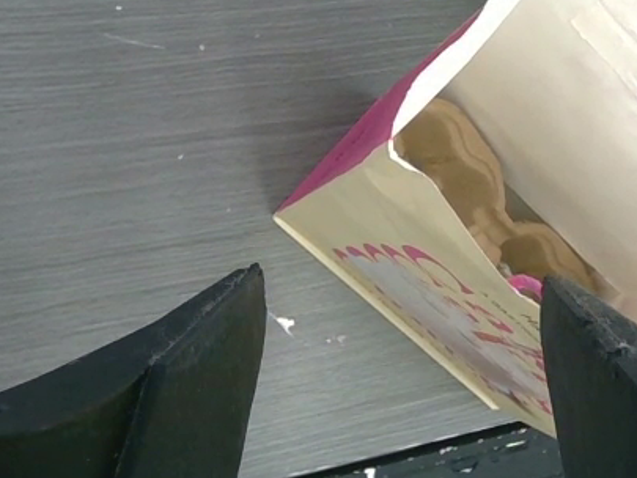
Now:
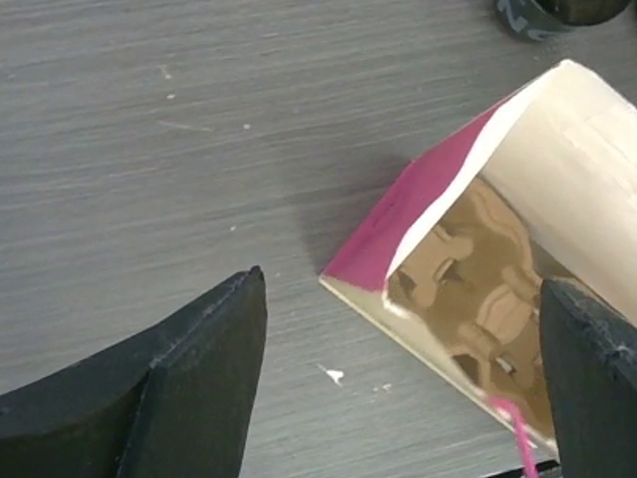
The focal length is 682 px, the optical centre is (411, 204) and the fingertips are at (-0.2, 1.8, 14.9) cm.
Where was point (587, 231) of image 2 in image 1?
[572, 157]
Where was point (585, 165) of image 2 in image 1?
[587, 63]
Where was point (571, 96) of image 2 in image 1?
out of view
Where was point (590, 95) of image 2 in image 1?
out of view
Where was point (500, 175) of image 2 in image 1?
[479, 95]
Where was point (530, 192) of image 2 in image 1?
[512, 116]
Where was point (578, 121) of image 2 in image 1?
[589, 3]
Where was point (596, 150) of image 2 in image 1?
[606, 39]
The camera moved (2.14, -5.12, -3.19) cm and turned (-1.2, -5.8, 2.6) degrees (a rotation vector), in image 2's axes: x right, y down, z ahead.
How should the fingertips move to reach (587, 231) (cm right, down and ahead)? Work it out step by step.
Same point in image 1: (572, 157)
Lens distortion: small
With the camera's turn undone = (572, 157) rotated by (1.2, 5.8, -2.6) degrees = (645, 132)
Shift in y = 132 - 231 = -99 px
Pixels from centre = 132 - 204 = -72 px
Depth = (focal length * move down - pixels from centre * move ahead) / shift = (682 * (-5.12) - (-72) * (-3.19)) / (-99) = (-3491.84 - 229.68) / (-99) = -3721.52 / (-99) = 37.6 cm
Right of the camera = (x - centre x) * depth / focal length = (587 - 411) * 37.6 / 682 = 9.7 cm
Down from the camera = (y - centre y) * depth / focal length = (231 - 204) * 37.6 / 682 = 1.5 cm
Offset = (right, down, depth) - fingertips = (9.7, 1.5, 37.6) - (-0.2, 1.8, 14.9) = (9.9, -0.3, 22.7) cm
Would the fingertips close on that exact spot? no
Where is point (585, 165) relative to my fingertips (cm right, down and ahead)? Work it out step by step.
Same point in image 1: (587, 63)
Lens distortion: small
With the camera's turn undone = (587, 63) rotated by (1.2, 5.8, -2.6) degrees = (657, 34)
Shift in y = 34 - 165 = -131 px
Pixels from centre = 34 - 204 = -170 px
Depth = (focal length * move down - pixels from centre * move ahead) / shift = (682 * (-5.12) - (-170) * (-3.19)) / (-131) = (-3491.84 - 542.3) / (-131) = -4034.14 / (-131) = 30.8 cm
Right of the camera = (x - centre x) * depth / focal length = (585 - 411) * 30.8 / 682 = 7.9 cm
Down from the camera = (y - centre y) * depth / focal length = (165 - 204) * 30.8 / 682 = -1.8 cm
Offset = (right, down, depth) - fingertips = (7.9, -1.8, 30.8) - (-0.2, 1.8, 14.9) = (8.1, -3.6, 15.9) cm
Would the fingertips close on that exact spot? no
